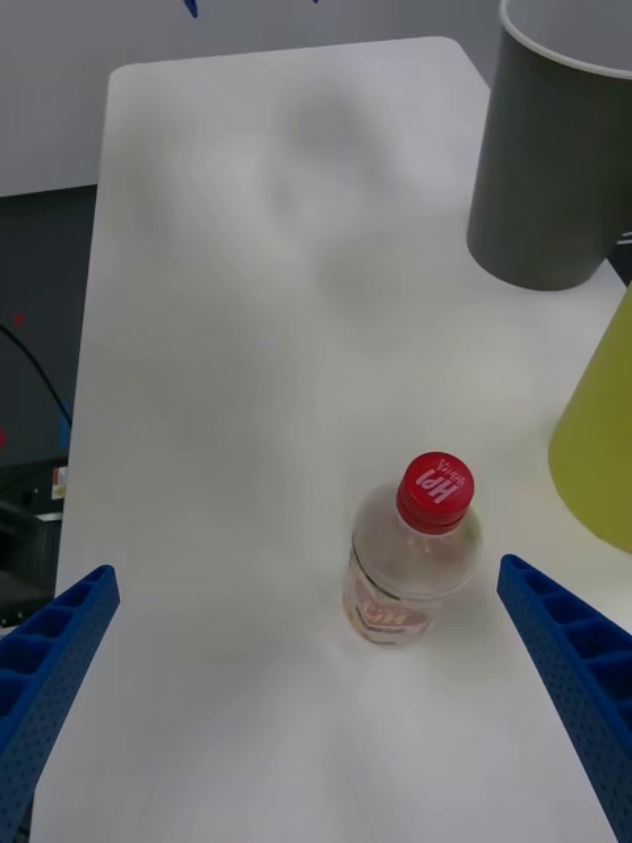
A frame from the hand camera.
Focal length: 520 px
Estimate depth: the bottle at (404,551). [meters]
0.244 meters
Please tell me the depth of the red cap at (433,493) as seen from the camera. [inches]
8.5 inches
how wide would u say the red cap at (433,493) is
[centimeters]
2.9 centimeters
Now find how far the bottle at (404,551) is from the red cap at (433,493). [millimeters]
42 millimeters
